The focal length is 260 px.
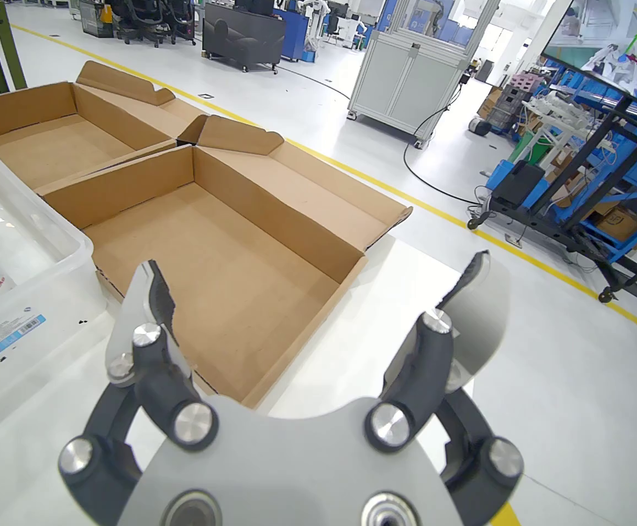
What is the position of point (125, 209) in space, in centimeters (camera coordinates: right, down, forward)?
(-28.5, -7.7, 36.0)

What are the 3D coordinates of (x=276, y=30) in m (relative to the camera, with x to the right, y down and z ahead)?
(-0.595, -3.302, 3.392)

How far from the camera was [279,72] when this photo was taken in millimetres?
3791

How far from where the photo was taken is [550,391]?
1147 millimetres

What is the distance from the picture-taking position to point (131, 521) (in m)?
0.04

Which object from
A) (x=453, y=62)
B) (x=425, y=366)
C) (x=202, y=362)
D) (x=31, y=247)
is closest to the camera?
(x=425, y=366)

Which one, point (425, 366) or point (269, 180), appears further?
point (269, 180)

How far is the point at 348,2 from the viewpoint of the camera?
19.999ft

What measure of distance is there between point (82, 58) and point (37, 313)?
3751 millimetres

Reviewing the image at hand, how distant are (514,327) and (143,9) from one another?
524.8 cm

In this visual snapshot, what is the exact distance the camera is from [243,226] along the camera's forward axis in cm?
40.6

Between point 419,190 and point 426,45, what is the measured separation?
1477 millimetres

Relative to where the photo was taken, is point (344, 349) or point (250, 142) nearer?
point (344, 349)

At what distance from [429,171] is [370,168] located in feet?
2.11

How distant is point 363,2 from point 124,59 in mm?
6512

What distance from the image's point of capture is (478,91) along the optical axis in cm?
537.4

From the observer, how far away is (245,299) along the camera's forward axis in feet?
1.07

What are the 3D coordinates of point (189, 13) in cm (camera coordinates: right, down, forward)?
(-196.4, -381.2, 348.0)

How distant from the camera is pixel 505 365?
1.17 m

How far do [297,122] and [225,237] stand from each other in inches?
96.45

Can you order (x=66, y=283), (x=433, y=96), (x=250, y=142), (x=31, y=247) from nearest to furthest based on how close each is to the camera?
1. (x=66, y=283)
2. (x=31, y=247)
3. (x=250, y=142)
4. (x=433, y=96)

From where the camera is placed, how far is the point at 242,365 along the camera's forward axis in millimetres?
277
